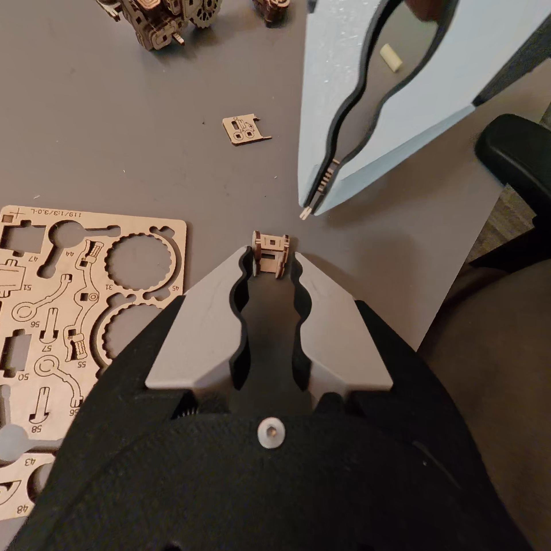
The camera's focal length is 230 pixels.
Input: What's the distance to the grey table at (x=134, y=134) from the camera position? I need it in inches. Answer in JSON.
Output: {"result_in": 6.0}
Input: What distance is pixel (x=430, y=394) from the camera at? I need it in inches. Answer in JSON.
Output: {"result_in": 2.4}
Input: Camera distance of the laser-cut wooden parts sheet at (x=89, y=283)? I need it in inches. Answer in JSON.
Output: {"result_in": 4.9}
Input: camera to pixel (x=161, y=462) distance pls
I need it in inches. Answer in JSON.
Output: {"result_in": 1.8}
